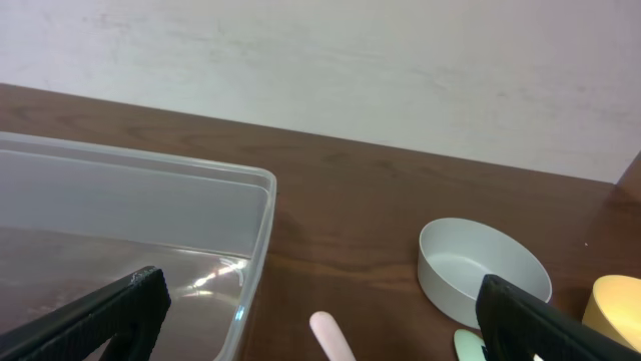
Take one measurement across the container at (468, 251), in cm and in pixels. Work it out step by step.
Actual size: about 11.4 cm
Edge pixels: (422, 287), (525, 247)
Size in the image = sqrt((525 - 422)^2 + (287 - 247)^2) = 110 px
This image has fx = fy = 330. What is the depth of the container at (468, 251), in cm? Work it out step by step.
Depth = focal length * actual size / size in the image = 330 * 11.4 / 110 = 34.2 cm
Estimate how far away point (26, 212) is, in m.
0.309
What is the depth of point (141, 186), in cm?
29.3
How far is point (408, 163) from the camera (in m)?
0.566
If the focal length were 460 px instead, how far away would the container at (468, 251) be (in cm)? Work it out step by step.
Depth = focal length * actual size / size in the image = 460 * 11.4 / 110 = 47.7 cm
